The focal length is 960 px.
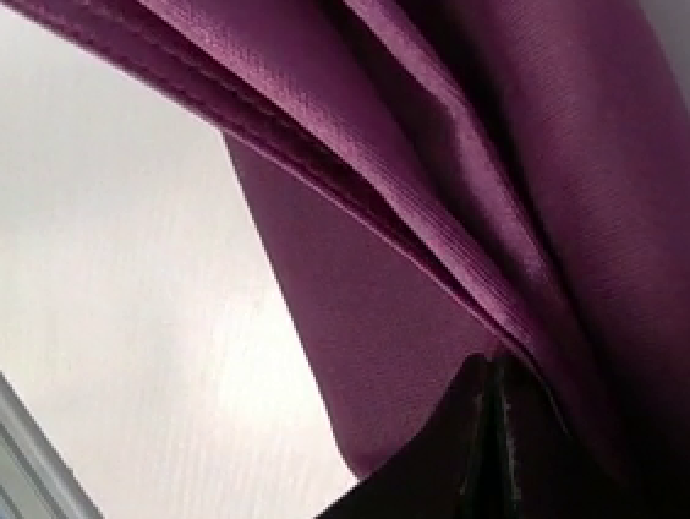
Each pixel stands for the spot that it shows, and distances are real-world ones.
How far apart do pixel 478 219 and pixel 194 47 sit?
0.051m

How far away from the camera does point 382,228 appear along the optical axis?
0.145 m

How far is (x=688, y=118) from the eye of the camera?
0.378 feet

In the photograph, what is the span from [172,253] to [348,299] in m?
0.076

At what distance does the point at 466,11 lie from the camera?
0.130 metres

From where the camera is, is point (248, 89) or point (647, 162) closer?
point (647, 162)

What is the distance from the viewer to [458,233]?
0.431ft

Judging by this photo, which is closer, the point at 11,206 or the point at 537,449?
the point at 537,449

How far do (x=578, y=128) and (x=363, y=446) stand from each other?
0.079m

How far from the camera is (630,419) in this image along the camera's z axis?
12.5 cm

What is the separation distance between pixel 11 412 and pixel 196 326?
0.139 m

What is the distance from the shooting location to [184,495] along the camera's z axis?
10.08 inches

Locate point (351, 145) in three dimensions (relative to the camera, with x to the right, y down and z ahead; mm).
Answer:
(1, -16, 136)

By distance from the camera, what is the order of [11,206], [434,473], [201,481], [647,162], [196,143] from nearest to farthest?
[434,473] → [647,162] → [196,143] → [201,481] → [11,206]

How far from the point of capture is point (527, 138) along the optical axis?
12.6 centimetres

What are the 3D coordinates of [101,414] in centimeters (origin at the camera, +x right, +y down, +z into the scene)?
(-6.7, 4.4, 28.4)

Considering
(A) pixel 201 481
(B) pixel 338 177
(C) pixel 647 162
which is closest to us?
(C) pixel 647 162

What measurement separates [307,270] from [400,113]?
43mm

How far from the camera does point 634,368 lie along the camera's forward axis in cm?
12.1

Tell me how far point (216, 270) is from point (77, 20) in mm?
72

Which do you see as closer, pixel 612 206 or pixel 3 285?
pixel 612 206

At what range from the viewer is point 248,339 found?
214 millimetres

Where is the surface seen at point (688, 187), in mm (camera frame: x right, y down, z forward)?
(42, -9, 114)
